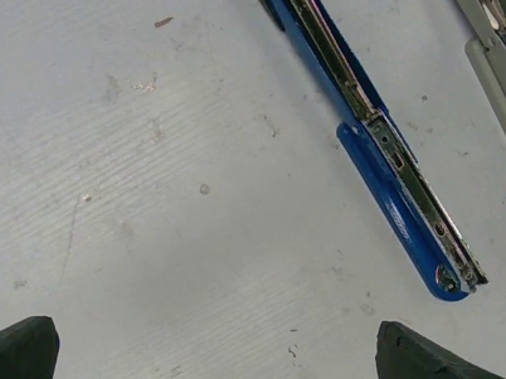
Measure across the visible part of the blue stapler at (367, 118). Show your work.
Physical size ≈ 3.5 cm
Edges: (339, 136), (385, 108)
Size in pixels = √((385 - 339)² + (136 - 108)²) = 54 px
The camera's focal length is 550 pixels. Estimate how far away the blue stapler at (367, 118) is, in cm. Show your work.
Depth = focal length · physical size / size in pixels = 550 · 3.5 / 54 = 35.6 cm
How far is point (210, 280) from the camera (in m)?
0.38
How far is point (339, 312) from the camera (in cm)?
39.2
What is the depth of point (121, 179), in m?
0.36
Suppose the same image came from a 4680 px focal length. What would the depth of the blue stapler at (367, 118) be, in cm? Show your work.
Depth = focal length · physical size / size in pixels = 4680 · 3.5 / 54 = 303.3 cm
